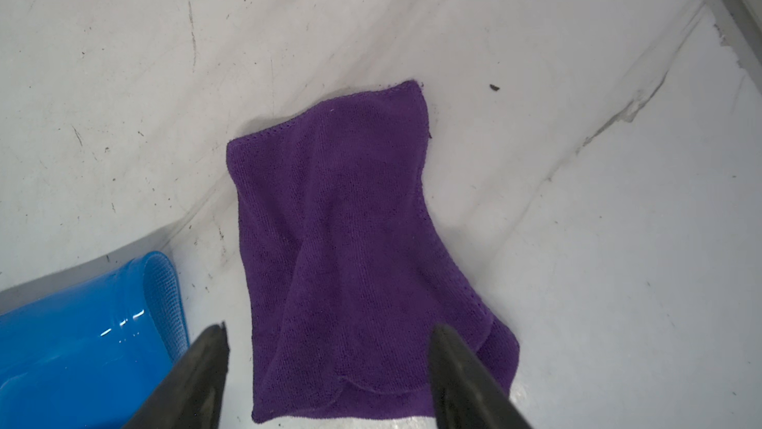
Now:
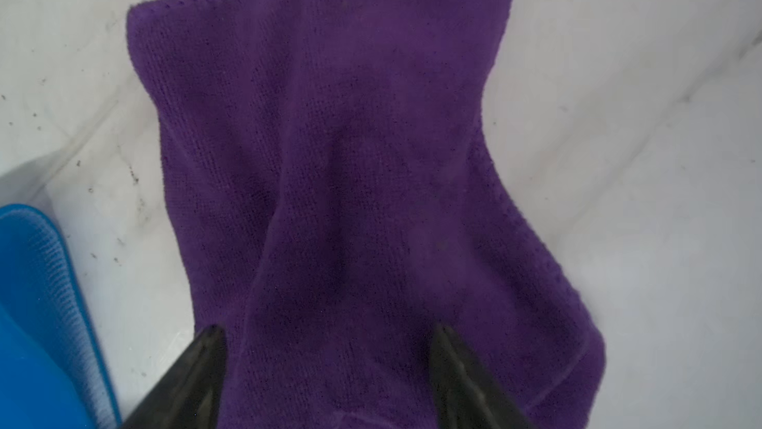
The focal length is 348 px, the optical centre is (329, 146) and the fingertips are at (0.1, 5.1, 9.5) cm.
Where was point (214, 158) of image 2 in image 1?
[268, 219]
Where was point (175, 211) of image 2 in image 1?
[245, 252]
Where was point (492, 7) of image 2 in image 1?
[416, 133]
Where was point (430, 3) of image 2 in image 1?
[381, 133]
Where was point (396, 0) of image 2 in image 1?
[364, 132]
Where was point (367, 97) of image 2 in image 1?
[346, 182]
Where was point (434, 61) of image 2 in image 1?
[381, 163]
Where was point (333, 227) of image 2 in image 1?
[332, 257]
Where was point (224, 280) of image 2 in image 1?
[271, 296]
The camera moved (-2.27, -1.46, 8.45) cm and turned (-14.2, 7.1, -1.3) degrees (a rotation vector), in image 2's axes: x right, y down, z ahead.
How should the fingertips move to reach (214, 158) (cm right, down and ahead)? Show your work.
Match in image 1: (268, 219)
Lens distortion: small, but non-square pixels can throw off triangulation
Estimated depth ≈ 11.0 cm
Right of the camera = (x − centre x) × depth ÷ focal length = (214 − 329) × 11.0 ÷ 348 = -3.6 cm
Down from the camera = (y − centre y) × depth ÷ focal length = (158 − 146) × 11.0 ÷ 348 = 0.4 cm
Offset = (right, down, depth) − fingertips = (-3.6, 0.4, 11.0) − (0.1, 5.1, 9.5) = (-3.7, -4.7, 1.5) cm
Between the fingers? no
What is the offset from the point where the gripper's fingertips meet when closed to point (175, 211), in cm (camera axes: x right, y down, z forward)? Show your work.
Match in image 1: (245, 252)
Lens distortion: small, but non-square pixels can throw off triangulation
Estimated depth ≈ 11.7 cm
Right of the camera = (x − centre x) × depth ÷ focal length = (175 − 329) × 11.7 ÷ 348 = -5.2 cm
Down from the camera = (y − centre y) × depth ÷ focal length = (211 − 146) × 11.7 ÷ 348 = 2.2 cm
Offset = (right, down, depth) − fingertips = (-5.2, 2.2, 11.7) − (0.1, 5.1, 9.5) = (-5.3, -2.9, 2.2) cm
Between the fingers? no
